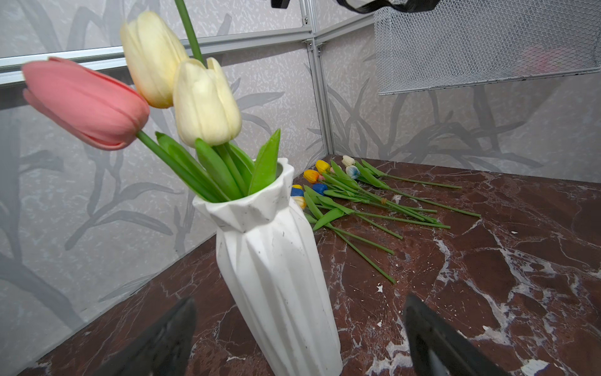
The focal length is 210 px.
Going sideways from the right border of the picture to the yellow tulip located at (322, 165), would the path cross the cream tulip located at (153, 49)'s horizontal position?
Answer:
no
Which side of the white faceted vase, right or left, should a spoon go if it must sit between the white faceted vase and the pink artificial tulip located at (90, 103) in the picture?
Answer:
left
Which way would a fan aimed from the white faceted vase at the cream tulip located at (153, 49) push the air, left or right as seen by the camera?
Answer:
left
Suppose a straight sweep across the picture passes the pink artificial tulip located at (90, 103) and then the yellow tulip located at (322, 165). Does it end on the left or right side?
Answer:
right
